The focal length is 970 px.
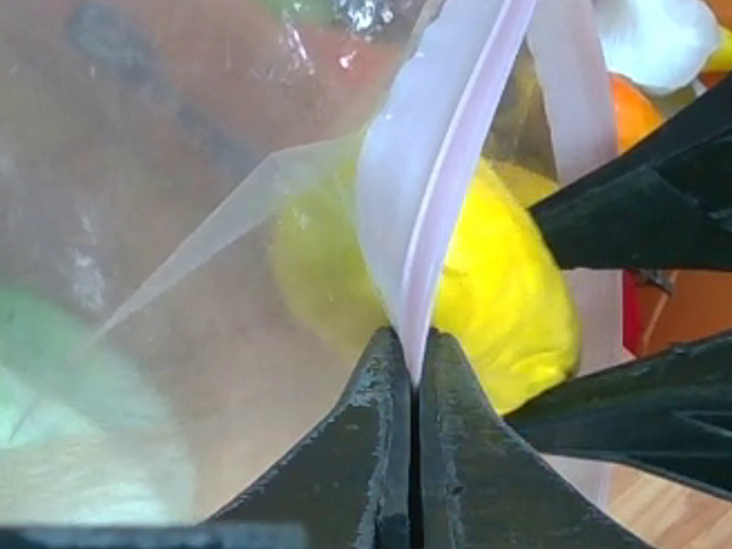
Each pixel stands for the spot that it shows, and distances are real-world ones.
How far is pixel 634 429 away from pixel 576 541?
0.425 feet

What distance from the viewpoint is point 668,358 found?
0.187 meters

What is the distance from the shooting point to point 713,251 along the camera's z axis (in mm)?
236

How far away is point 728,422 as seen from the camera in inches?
7.53

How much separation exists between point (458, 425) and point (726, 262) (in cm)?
16.0

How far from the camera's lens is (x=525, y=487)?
0.288 ft

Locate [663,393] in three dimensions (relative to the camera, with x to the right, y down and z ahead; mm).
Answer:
(58, 23, 186)

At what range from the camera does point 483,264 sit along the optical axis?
17.1 centimetres

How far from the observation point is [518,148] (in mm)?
223

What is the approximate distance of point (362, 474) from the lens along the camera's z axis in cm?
9.1

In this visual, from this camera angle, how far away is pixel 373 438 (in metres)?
0.100

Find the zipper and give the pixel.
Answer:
(480, 119)

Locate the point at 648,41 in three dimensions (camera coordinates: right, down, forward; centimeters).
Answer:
(13.7, -11.3, 45.6)
